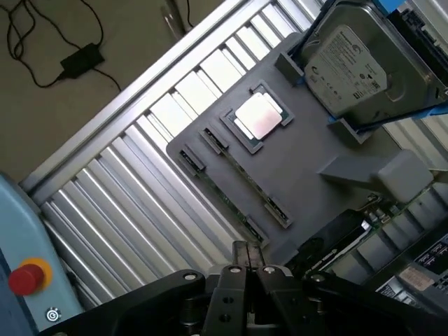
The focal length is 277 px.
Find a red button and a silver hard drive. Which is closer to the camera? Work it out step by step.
Red button: at (24, 278), depth ≈ 27.1 cm
Silver hard drive: at (349, 67), depth ≈ 22.6 cm
Depths: 22.6 < 27.1
Closer to the camera: silver hard drive
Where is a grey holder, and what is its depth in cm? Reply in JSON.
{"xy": [307, 147], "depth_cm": 32.0}
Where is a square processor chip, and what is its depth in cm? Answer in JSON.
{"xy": [261, 116], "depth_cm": 30.6}
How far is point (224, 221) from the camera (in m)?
0.328
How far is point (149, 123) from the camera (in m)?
0.327
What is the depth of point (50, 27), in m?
1.135
